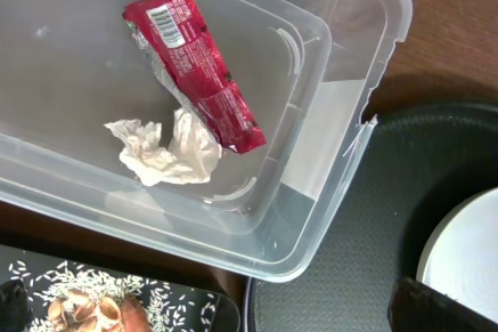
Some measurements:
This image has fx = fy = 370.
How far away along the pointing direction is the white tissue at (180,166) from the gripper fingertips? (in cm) 17.4
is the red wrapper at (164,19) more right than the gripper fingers No
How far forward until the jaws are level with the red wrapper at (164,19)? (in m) 0.219
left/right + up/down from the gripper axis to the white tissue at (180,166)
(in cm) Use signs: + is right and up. -2.3, -4.7
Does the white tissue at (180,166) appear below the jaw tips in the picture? No
